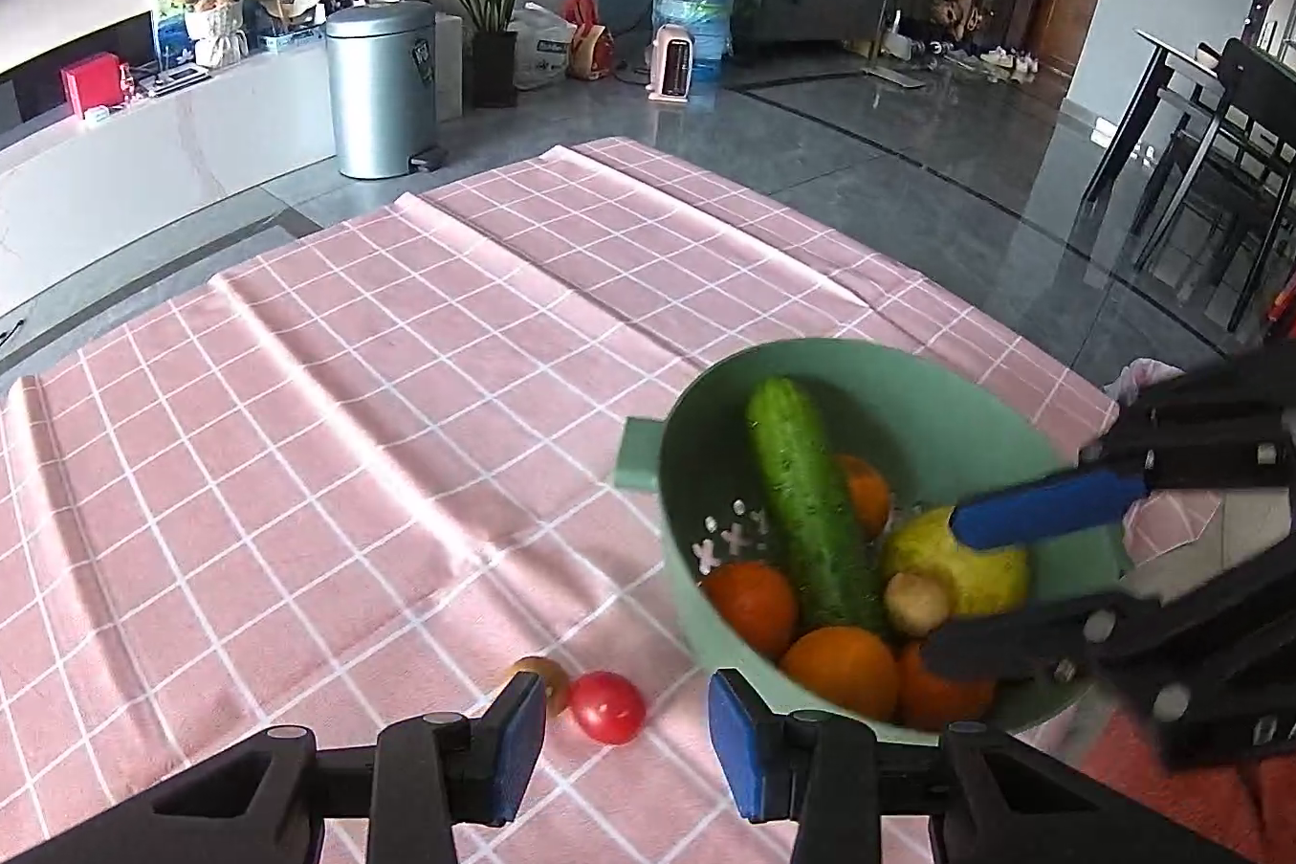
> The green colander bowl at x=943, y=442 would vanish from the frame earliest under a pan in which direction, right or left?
left
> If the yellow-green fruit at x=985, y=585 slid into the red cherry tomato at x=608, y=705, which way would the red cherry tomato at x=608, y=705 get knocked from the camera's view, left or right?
left
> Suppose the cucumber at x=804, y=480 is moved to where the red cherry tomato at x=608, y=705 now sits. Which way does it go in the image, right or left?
left
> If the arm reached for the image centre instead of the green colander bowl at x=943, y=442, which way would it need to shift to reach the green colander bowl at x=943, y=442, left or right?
right
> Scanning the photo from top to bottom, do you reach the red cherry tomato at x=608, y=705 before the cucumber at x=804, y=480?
no
